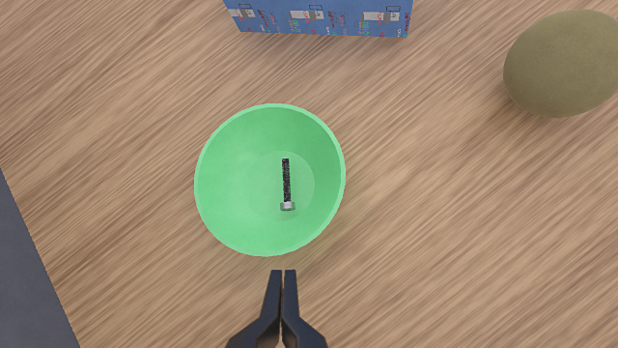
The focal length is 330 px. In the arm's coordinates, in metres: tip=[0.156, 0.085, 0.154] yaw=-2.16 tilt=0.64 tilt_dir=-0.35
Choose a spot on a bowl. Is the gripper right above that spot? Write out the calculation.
Bowl: at (256, 179)
Going straight down, the gripper lands at: (318, 271)
Offset right in the picture ≈ -0.048 m
Offset up in the picture ≈ 0.071 m
Picture right, in the arm's axes = (cos(yaw), sin(yaw)) = (cos(-2.16), sin(-2.16)) = (-0.556, -0.831)
Picture up, in the arm's axes = (-sin(yaw), cos(yaw)) = (0.831, -0.556)
Move = offset right * picture right + offset up * picture up = -0.048 * (-0.556, -0.831) + 0.071 * (0.831, -0.556) = (0.086, 0.000) m
Target = tip + move = (0.156, 0.085) + (0.086, 0.000) = (0.242, 0.085) m
Distance to move = sqrt(0.086^2 + 0.000^2) = 0.086 m
Lined up (within 0.02 m)? 0.086 >= 0.02, so no
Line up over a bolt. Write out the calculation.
Bolt: at (287, 188)
Going straight down, the gripper lands at: (318, 271)
Offset right in the picture ≈ -0.020 m
Offset up in the picture ≈ 0.061 m
Picture right, in the arm's axes = (cos(yaw), sin(yaw)) = (cos(-2.16), sin(-2.16)) = (-0.556, -0.831)
Picture up, in the arm's axes = (-sin(yaw), cos(yaw)) = (0.831, -0.556)
Move = offset right * picture right + offset up * picture up = -0.020 * (-0.556, -0.831) + 0.061 * (0.831, -0.556) = (0.062, -0.017) m
Target = tip + move = (0.156, 0.085) + (0.062, -0.017) = (0.218, 0.068) m
Distance to move = sqrt(0.062^2 + (-0.017)^2) = 0.064 m
Lined up before moving (within 0.02 m)? 0.064 >= 0.02, so no
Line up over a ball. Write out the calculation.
Ball: at (564, 64)
Going straight down, the gripper lands at: (318, 271)
Offset right in the picture ≈ 0.154 m
Offset up in the picture ≈ 0.115 m
Picture right, in the arm's axes = (cos(yaw), sin(yaw)) = (cos(-2.16), sin(-2.16)) = (-0.556, -0.831)
Picture up, in the arm's axes = (-sin(yaw), cos(yaw)) = (0.831, -0.556)
Move = offset right * picture right + offset up * picture up = 0.154 * (-0.556, -0.831) + 0.115 * (0.831, -0.556) = (0.010, -0.192) m
Target = tip + move = (0.156, 0.085) + (0.010, -0.192) = (0.166, -0.107) m
Distance to move = sqrt(0.010^2 + (-0.192)^2) = 0.192 m
Lined up before moving (within 0.02 m)? 0.192 >= 0.02, so no
